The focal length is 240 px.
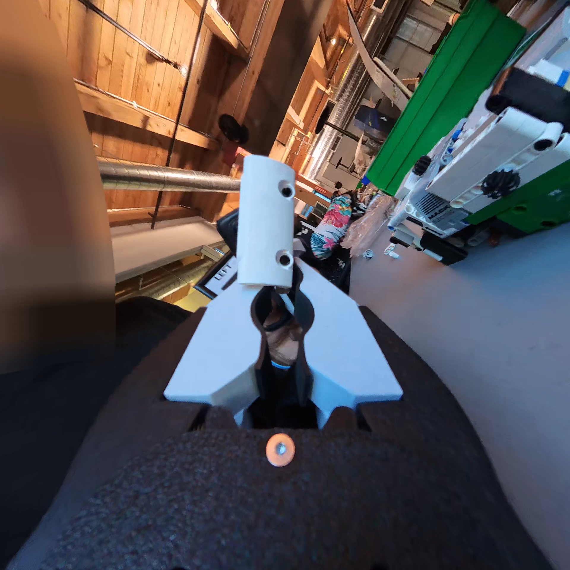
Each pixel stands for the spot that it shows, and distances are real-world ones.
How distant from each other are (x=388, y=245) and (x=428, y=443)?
1.407ft

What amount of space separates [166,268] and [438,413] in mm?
4193

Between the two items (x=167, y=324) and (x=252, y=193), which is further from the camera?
(x=167, y=324)

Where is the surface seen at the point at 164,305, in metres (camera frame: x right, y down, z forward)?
(-0.195, 0.033, 0.386)

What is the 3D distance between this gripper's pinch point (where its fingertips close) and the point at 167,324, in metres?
0.263

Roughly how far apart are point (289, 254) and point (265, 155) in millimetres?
4382

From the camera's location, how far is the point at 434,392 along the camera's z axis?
0.064 metres

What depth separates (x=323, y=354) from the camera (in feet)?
0.246

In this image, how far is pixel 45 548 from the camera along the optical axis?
41 millimetres

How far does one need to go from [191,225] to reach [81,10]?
2.427 metres

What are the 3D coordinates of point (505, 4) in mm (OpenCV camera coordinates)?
(3515, -4477, 3818)

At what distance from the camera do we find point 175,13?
253.4 cm

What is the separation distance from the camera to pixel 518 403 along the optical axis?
0.317ft

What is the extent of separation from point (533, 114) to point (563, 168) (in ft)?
0.084

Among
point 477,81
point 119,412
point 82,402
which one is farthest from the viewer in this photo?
point 477,81

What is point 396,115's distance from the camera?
2.092 meters

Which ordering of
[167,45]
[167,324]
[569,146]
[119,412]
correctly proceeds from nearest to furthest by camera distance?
[119,412] → [569,146] → [167,324] → [167,45]

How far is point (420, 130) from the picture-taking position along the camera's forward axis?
442 mm

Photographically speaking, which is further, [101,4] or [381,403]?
[101,4]

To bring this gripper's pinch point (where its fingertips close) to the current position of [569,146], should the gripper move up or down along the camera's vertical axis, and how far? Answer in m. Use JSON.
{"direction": "up", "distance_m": 0.039}

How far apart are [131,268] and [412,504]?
9.863ft

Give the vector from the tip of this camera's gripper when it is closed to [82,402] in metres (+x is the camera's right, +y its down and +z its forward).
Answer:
(-0.192, 0.128, 0.076)

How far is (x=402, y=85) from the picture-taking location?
911 mm

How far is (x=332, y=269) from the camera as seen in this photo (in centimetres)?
110.9

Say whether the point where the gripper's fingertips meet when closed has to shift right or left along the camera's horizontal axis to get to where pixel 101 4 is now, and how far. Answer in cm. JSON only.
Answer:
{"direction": "left", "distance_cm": 153.1}

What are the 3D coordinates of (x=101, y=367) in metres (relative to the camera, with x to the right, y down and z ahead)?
(-0.199, 0.089, 0.259)
